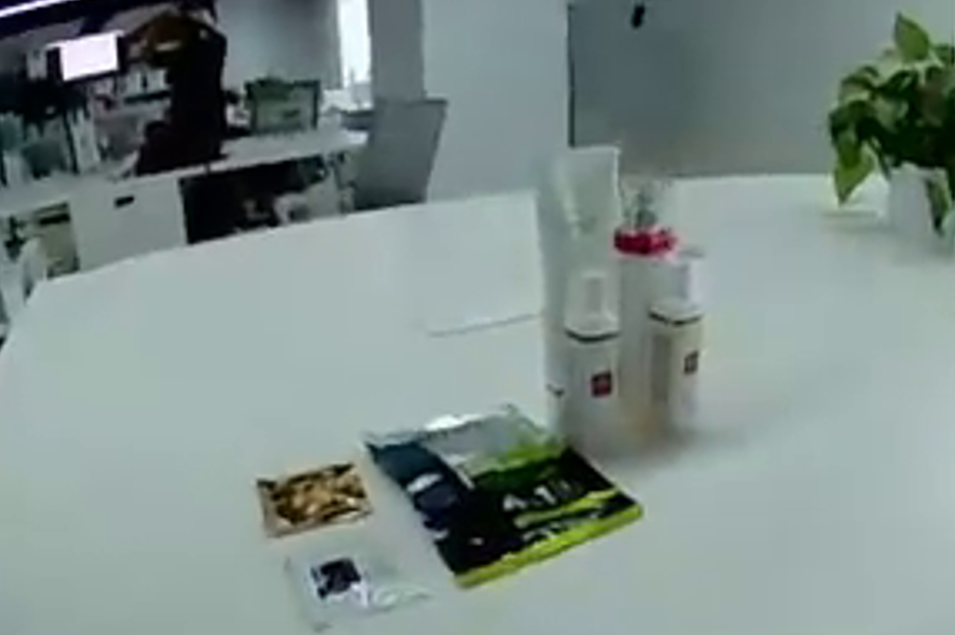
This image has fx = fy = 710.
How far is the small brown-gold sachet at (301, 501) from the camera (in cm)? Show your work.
Physical span: about 6.3 cm
Opposite edges: (261, 510), (362, 488)
Span in the image = sqrt((362 - 261)^2 + (510 - 488)^2) = 103 px
Depth = focal length * physical span / span in the image = 710 * 6.3 / 103 = 43.4 cm
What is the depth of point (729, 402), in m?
0.50
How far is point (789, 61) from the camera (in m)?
2.48
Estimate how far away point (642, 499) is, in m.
0.40
